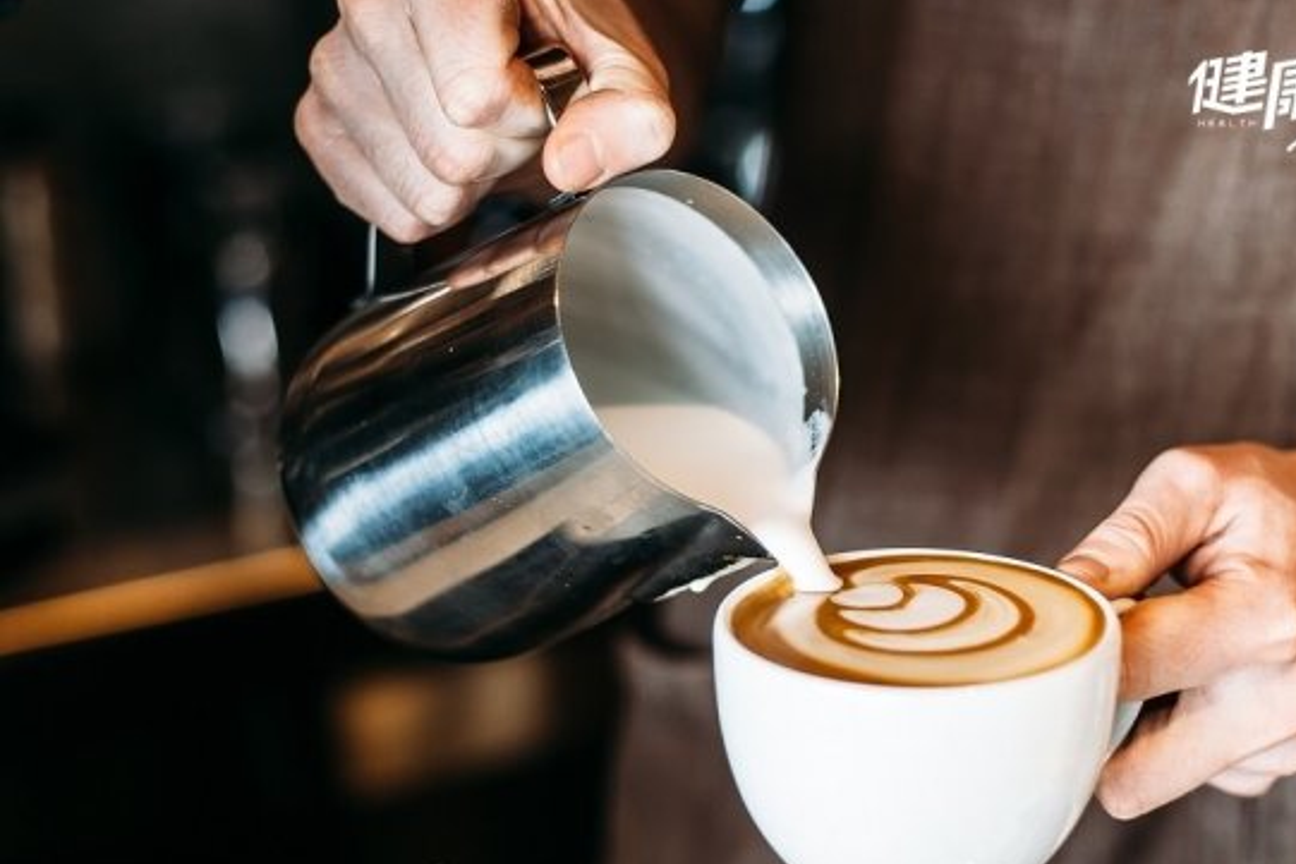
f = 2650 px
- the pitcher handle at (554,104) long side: 0.082 m.
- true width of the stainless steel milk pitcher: 0.101 m.
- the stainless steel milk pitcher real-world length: 0.146 m.
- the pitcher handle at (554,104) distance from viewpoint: 0.677 m.
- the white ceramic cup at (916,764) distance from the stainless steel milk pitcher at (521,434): 0.124 m.
